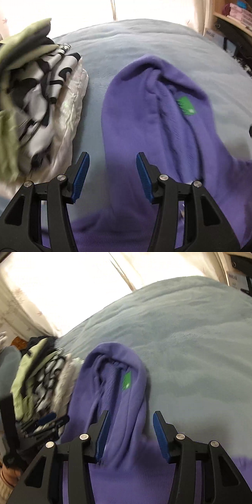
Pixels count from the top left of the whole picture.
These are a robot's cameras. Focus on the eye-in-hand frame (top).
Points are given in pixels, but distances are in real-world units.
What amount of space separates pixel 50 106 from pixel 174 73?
235 mm

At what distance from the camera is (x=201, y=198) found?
0.06 metres

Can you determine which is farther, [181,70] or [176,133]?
[181,70]

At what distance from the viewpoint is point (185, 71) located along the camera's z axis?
30.8cm

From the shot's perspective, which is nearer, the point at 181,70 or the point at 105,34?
the point at 181,70

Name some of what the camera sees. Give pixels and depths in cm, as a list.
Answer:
- purple hoodie (135,120): 19.5 cm
- green label (186,105): 20.9 cm

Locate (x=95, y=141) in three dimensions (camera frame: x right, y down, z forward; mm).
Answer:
(-56, 28, 211)

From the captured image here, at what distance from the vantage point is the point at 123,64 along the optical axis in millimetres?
332

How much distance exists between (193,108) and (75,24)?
3.844 feet

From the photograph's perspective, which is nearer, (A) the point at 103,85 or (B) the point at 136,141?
(B) the point at 136,141

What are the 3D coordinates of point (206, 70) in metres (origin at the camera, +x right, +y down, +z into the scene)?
(0.290, -0.189, 0.316)

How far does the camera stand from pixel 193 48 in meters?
0.40

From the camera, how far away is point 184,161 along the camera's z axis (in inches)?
6.41

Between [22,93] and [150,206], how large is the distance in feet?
0.69

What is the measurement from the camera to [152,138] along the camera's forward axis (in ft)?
0.60

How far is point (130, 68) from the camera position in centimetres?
21.1

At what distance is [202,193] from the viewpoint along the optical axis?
0.06 meters

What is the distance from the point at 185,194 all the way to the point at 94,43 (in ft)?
1.95
